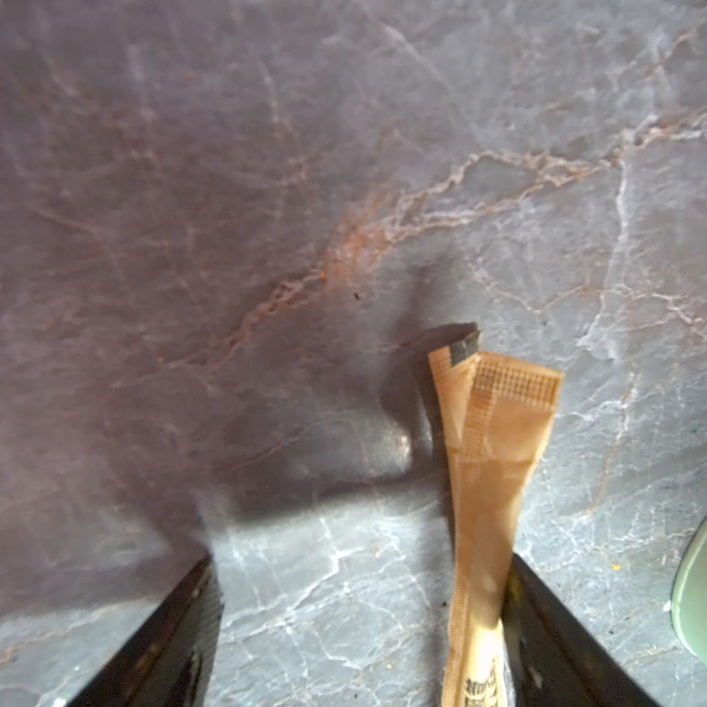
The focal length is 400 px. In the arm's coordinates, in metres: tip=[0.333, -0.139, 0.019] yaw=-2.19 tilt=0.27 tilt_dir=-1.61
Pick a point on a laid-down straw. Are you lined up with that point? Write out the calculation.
Laid-down straw: pixel (487, 466)
Going straight down, the gripper lands at: (351, 548)
Gap right in the image ≈ 0.027 m
Gap up in the image ≈ 0.028 m
Image right, in the arm's axes = (cos(yaw), sin(yaw)) = (cos(-2.19), sin(-2.19)) = (-0.580, -0.814)
Image up, in the arm's axes = (-sin(yaw), cos(yaw)) = (0.814, -0.580)
Move = gap right · image right + gap up · image up = 0.027 · (-0.580, -0.814) + 0.028 · (0.814, -0.580) = (0.007, -0.038) m
New position = tip + move = (0.333, -0.139) + (0.007, -0.038) = (0.340, -0.177) m
Distance to move = √(0.007² + (-0.038)²) = 0.039 m
Lined up (within 0.02 m)? 0.039 ≥ 0.02, so no
